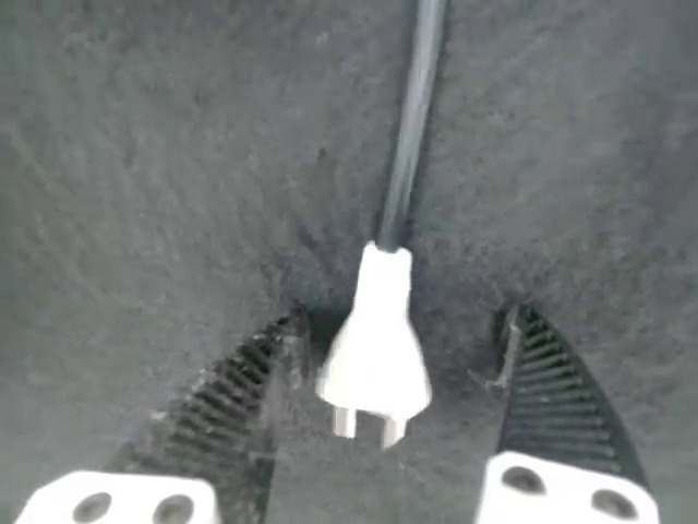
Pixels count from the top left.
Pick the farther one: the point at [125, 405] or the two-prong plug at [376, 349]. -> The point at [125, 405].
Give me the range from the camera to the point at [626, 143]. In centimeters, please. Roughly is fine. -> 10 cm.
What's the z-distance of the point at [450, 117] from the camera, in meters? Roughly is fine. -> 0.10 m.
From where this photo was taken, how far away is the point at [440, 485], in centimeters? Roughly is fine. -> 16 cm.
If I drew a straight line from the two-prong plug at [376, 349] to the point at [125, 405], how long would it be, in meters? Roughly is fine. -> 0.09 m.
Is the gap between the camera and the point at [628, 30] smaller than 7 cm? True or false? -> False.
